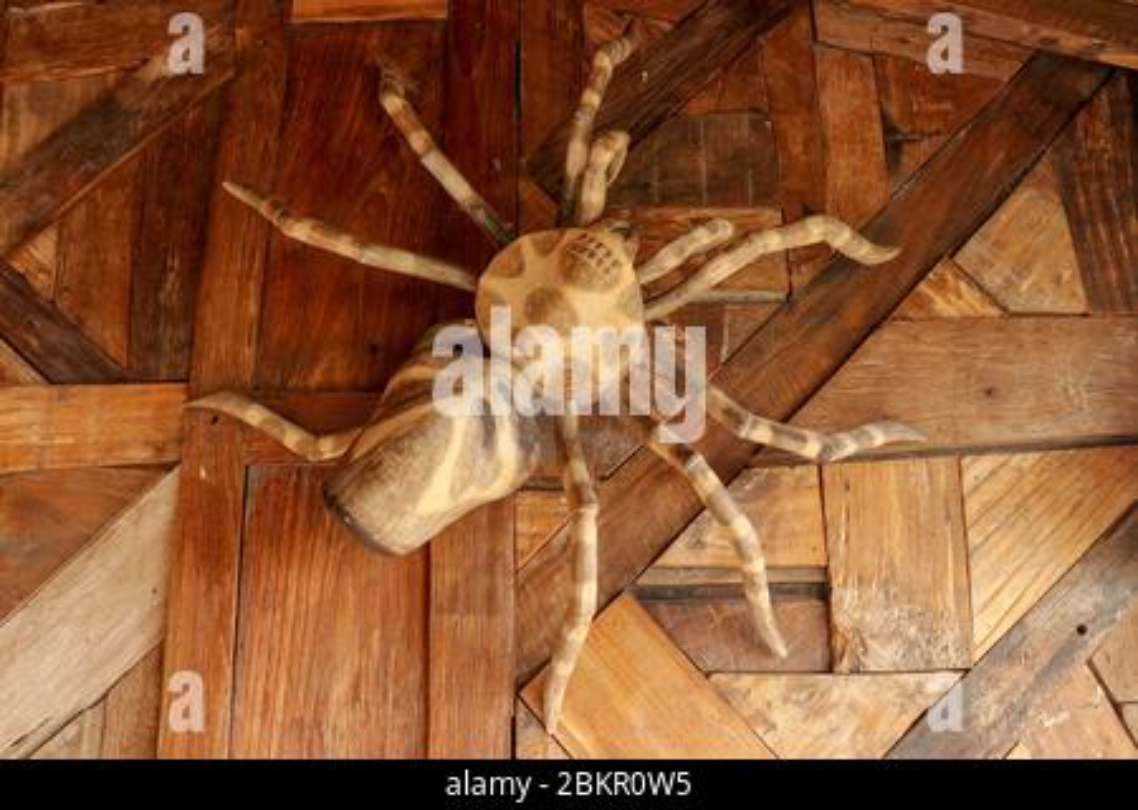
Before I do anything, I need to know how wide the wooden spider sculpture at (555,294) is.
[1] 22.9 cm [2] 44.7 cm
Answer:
[2]
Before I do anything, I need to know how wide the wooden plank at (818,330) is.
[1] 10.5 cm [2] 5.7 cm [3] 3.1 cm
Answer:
[2]
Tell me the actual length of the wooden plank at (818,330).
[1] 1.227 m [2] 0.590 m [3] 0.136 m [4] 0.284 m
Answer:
[2]
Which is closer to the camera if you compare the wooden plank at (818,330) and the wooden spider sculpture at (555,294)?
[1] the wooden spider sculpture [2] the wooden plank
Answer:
[1]
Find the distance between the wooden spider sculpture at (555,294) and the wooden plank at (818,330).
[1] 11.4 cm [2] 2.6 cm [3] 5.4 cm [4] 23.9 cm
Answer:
[4]
